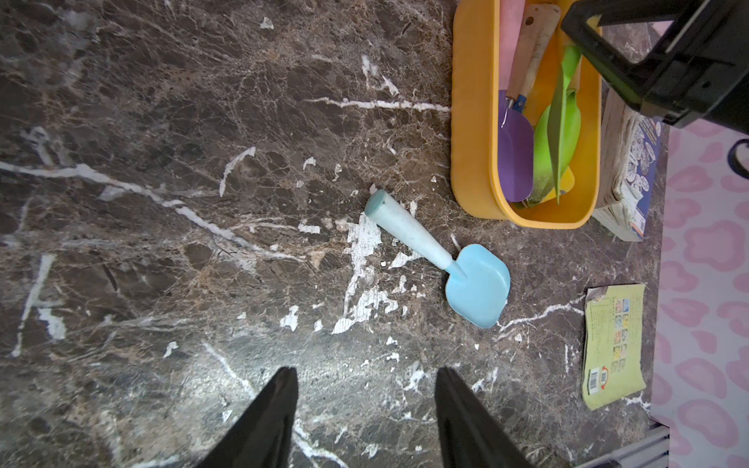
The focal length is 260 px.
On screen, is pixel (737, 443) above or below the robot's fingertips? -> Below.
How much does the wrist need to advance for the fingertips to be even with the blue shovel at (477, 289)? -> About 163 mm.
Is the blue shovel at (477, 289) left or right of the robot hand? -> Right.
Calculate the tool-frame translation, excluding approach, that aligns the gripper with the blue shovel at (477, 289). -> 119 mm to the right and 90 mm down.
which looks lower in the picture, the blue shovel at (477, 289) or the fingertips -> The fingertips.
